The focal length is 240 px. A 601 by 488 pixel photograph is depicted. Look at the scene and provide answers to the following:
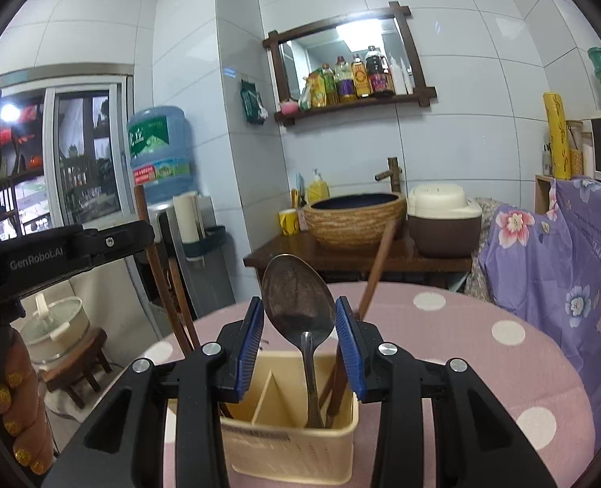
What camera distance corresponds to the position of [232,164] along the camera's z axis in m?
0.866

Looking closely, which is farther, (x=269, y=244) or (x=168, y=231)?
(x=269, y=244)

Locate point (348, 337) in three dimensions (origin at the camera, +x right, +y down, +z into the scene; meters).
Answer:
(0.019, 0.037, 0.089)

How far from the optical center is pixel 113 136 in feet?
2.627

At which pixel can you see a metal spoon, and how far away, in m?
(296, 294), 0.122 m

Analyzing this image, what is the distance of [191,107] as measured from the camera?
852 millimetres

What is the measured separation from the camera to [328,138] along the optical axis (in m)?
1.073

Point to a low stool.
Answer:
[74, 361]

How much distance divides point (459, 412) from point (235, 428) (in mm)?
135

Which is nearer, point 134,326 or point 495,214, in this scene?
point 495,214

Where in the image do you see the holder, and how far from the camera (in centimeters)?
(291, 448), 12.0 centimeters

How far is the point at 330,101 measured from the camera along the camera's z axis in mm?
933

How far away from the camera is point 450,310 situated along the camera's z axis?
0.394 metres

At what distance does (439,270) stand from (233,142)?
840 millimetres

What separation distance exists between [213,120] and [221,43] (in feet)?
1.210

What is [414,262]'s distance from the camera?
0.640m

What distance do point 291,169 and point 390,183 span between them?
49.5 centimetres

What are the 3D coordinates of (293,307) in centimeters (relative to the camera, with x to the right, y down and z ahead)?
(-0.4, 3.2, 11.9)

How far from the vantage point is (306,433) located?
107mm

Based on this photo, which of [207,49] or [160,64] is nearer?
[207,49]
